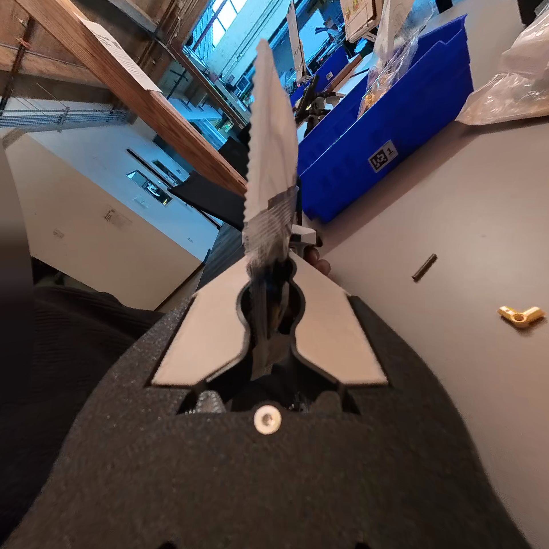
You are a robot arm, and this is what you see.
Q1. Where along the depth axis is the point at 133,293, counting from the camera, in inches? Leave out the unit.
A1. 177.5

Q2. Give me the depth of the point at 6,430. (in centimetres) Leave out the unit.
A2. 20.4

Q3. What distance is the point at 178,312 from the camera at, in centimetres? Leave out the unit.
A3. 8.7

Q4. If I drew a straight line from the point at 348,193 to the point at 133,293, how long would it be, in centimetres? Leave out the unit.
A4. 504.7

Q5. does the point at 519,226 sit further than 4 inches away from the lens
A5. yes

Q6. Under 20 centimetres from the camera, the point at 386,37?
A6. no

